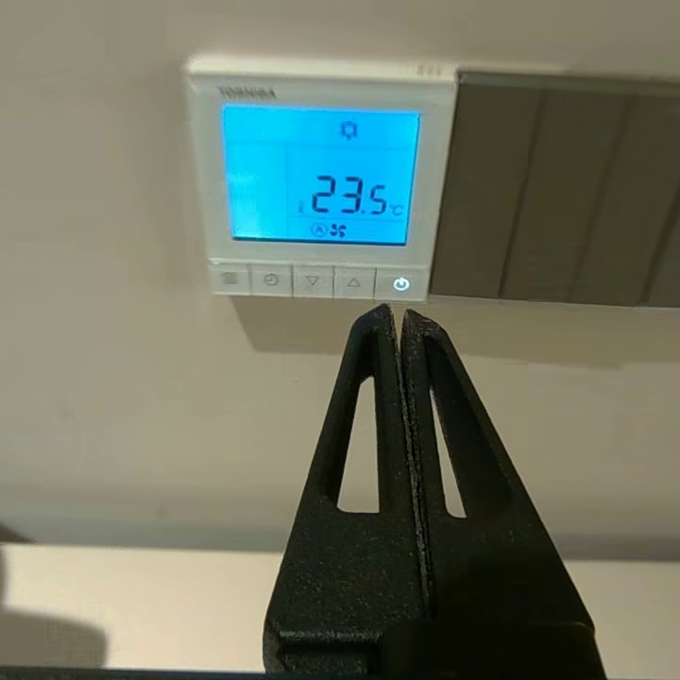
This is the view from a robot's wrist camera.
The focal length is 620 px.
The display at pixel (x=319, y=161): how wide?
~6.5 cm.

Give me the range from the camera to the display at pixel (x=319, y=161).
~21.1 cm.

